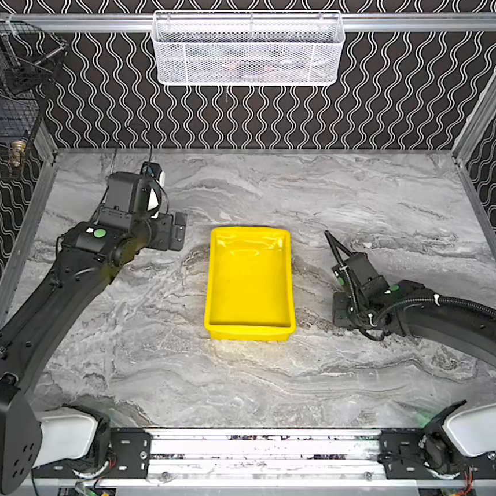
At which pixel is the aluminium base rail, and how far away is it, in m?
(327, 455), 0.774 m
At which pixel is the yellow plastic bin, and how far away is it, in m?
(250, 296), 0.930 m
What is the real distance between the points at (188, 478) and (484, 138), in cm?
108.2
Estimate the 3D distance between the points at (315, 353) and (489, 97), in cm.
77.4
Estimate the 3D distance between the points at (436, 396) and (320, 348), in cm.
22.9
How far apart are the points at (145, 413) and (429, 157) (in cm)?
97.6
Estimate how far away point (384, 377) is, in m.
0.85
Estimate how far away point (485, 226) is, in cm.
113.7
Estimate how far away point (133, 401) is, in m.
0.82
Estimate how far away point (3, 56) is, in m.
0.97
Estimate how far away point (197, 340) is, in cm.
89.4
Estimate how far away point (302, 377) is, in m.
0.85
